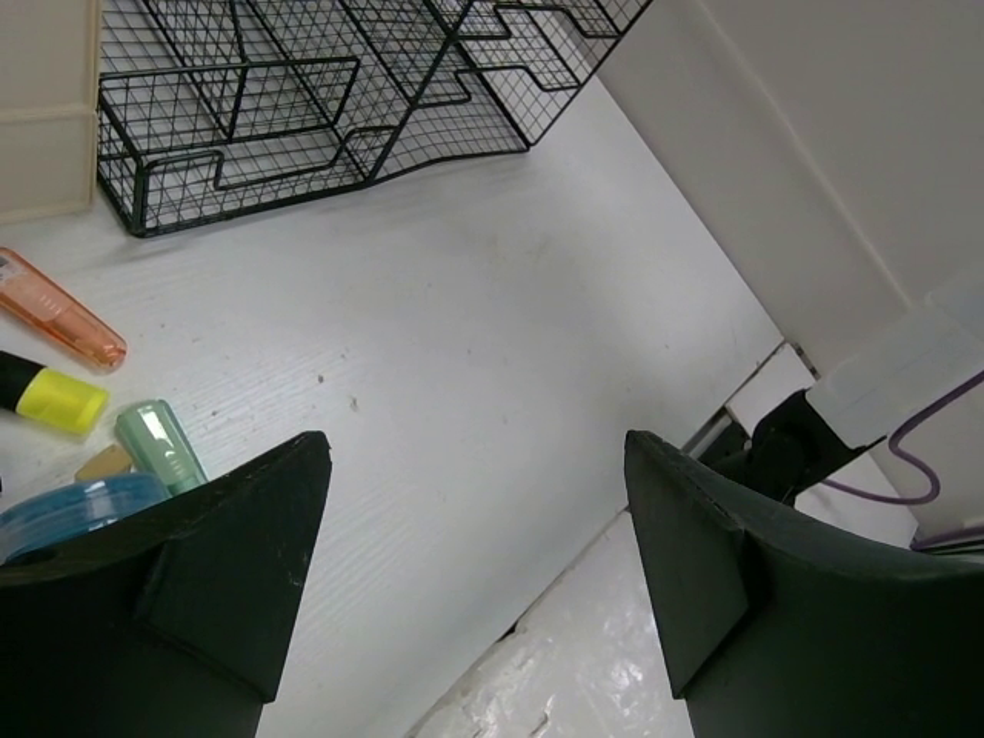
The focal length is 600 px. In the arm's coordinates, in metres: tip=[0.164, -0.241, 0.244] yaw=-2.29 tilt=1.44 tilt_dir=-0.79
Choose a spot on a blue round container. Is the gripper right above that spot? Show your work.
Blue round container: at (63, 514)
Spot straight below the gripper: (263, 598)
Error right in the picture ≈ -0.095 m
Error up in the picture ≈ 0.015 m
Picture right, in the arm's axes = (cos(yaw), sin(yaw)) = (cos(-2.29), sin(-2.29)) = (-0.659, -0.752)
Picture up, in the arm's axes = (-sin(yaw), cos(yaw)) = (0.752, -0.659)
Move = error right * picture right + error up * picture up = -0.095 * (-0.659, -0.752) + 0.015 * (0.752, -0.659) = (0.074, 0.062) m
Goal = tip + move = (0.164, -0.241) + (0.074, 0.062) = (0.238, -0.179) m
Distance to move = sqrt(0.074^2 + 0.062^2) = 0.097 m
Lined up (within 0.02 m)? 0.097 >= 0.02, so no
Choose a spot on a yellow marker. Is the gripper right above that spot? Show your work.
Yellow marker: at (39, 392)
Spot straight below the gripper: (263, 598)
Error right in the picture ≈ -0.128 m
Error up in the picture ≈ 0.083 m
Picture right, in the arm's axes = (cos(yaw), sin(yaw)) = (cos(-2.29), sin(-2.29)) = (-0.659, -0.752)
Picture up, in the arm's axes = (-sin(yaw), cos(yaw)) = (0.752, -0.659)
Move = error right * picture right + error up * picture up = -0.128 * (-0.659, -0.752) + 0.083 * (0.752, -0.659) = (0.147, 0.042) m
Goal = tip + move = (0.164, -0.241) + (0.147, 0.042) = (0.311, -0.199) m
Distance to move = sqrt(0.147^2 + 0.042^2) = 0.153 m
Lined up (within 0.02 m)? 0.153 >= 0.02, so no
